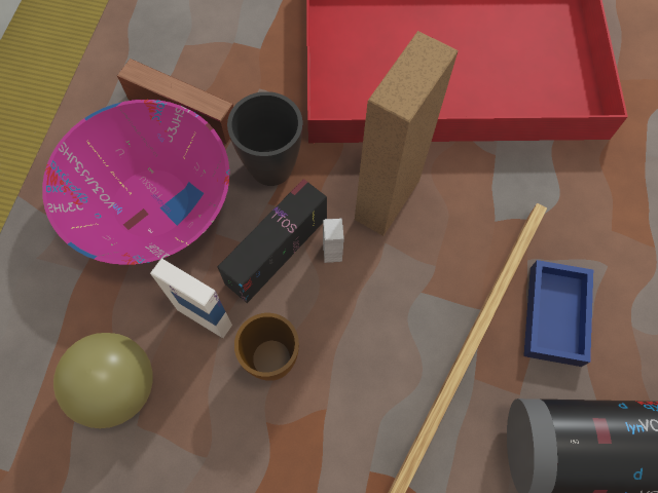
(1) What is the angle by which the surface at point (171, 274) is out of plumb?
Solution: 90 degrees
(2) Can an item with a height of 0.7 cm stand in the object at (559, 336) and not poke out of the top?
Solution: Yes
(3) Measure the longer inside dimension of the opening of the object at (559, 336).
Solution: 6.6 cm
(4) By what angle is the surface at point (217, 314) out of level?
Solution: 90 degrees
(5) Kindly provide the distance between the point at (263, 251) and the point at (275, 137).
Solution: 11.6 cm
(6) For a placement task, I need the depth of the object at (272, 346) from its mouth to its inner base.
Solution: 4.8 cm
